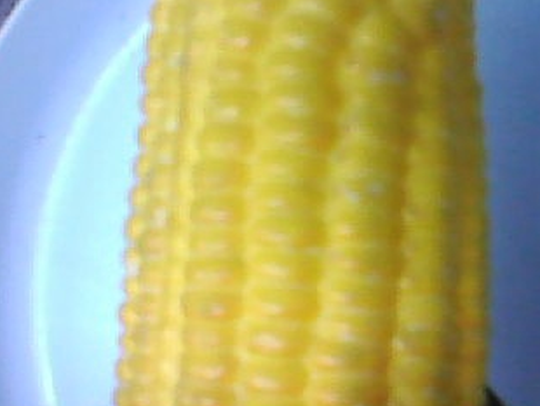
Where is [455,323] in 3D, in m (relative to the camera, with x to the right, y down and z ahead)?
(0.022, 0.014, 0.099)

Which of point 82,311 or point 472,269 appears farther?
point 82,311

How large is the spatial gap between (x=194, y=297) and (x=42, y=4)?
0.10 m

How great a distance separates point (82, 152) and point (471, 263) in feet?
0.34

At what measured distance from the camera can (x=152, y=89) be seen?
11.2 centimetres

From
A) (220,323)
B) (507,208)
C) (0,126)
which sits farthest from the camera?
(0,126)

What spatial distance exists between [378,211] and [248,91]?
0.80 inches

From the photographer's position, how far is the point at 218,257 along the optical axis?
95 millimetres

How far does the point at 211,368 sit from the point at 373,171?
0.093ft

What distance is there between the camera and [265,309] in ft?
0.30

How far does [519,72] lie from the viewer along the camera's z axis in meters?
0.16

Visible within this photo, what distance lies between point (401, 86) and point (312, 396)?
37 mm

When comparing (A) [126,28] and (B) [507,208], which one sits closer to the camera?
(B) [507,208]

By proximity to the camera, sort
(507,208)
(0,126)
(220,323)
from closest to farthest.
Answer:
1. (220,323)
2. (507,208)
3. (0,126)

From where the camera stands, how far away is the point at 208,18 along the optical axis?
0.10 meters

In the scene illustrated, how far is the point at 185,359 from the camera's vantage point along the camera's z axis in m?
0.09

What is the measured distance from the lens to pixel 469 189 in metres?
0.10

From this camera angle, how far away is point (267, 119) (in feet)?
0.32

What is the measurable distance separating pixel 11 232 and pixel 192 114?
0.303 ft

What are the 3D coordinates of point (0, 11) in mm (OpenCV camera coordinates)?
(-61, -43, 198)

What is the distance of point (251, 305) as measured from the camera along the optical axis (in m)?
0.09

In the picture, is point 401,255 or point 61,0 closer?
point 401,255

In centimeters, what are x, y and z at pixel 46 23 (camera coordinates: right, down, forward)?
(-4.5, -3.6, 17.5)
